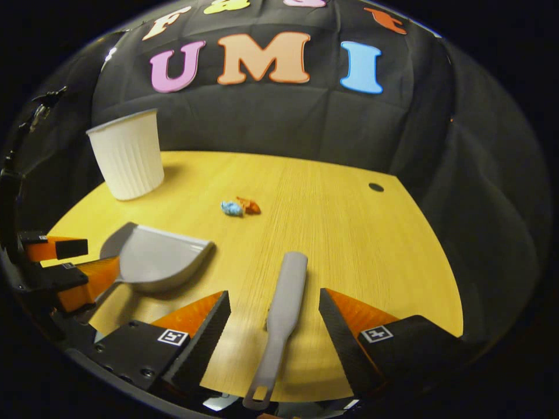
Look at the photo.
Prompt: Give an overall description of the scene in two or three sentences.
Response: A wide-angle view shows a light wooden table with a white ribbed container, a grey dustpan, a long grey handled tool and a small blue and orange crumpled bit on it. Black and orange gripper fingers reach in from the bottom and left edges. Behind the table hangs a dark cloth with colourful letters, including a row that spells UMI.

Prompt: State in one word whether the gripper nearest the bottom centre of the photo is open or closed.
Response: Open

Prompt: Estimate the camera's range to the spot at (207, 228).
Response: 14.1 inches

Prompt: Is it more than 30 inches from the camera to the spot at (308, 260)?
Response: no

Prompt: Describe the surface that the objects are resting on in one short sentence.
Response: The objects are resting on a light yellowish wooden tabletop.

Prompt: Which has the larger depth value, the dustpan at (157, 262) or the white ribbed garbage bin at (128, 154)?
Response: the white ribbed garbage bin

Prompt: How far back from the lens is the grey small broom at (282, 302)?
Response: 7.4 inches

